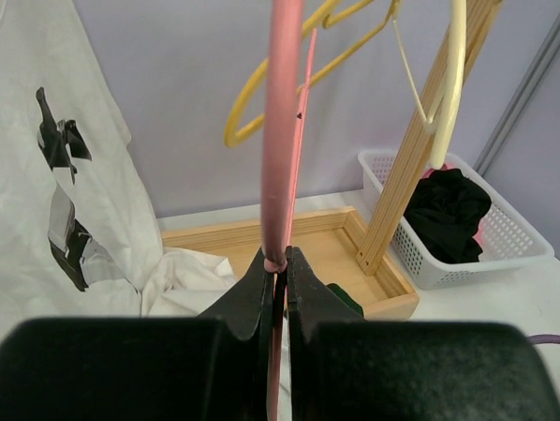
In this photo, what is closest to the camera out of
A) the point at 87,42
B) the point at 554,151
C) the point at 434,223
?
the point at 87,42

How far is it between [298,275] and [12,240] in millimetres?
235

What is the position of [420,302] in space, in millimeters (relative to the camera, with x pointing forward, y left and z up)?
(631, -245, -161)

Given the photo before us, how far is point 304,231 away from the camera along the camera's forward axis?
70.9 centimetres

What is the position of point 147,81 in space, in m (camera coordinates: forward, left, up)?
(0.539, 0.195, 0.191)

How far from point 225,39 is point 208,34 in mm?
26

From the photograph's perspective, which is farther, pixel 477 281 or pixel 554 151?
pixel 554 151

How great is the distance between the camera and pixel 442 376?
3.1 cm

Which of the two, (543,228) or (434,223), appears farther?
(543,228)

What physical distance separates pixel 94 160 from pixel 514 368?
1.618 ft

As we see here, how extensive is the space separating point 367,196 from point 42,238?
641 millimetres

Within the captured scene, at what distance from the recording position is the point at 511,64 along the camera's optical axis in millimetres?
793

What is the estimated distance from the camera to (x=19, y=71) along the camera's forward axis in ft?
0.974

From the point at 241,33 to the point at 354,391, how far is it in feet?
1.921

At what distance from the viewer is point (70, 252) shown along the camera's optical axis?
12.99 inches

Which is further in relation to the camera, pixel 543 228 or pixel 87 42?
pixel 543 228

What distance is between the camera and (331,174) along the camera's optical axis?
2.672ft

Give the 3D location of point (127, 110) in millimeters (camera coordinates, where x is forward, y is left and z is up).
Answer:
(556, 231, 152)

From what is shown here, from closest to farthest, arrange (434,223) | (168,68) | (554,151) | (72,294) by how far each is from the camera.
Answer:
(72,294), (168,68), (434,223), (554,151)

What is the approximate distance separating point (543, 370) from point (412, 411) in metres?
0.013

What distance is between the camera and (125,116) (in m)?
0.563

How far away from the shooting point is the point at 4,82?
0.886 feet

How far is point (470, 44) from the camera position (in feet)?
1.303
